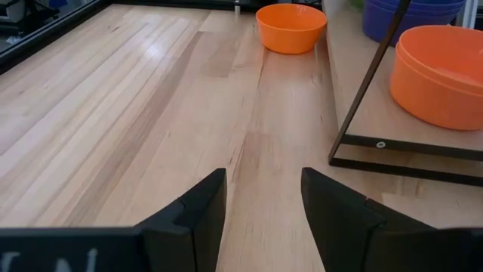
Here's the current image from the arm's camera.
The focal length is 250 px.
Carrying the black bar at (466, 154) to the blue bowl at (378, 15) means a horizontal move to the left in the frame.
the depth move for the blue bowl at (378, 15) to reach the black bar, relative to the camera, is closer
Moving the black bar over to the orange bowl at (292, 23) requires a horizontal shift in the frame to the left.
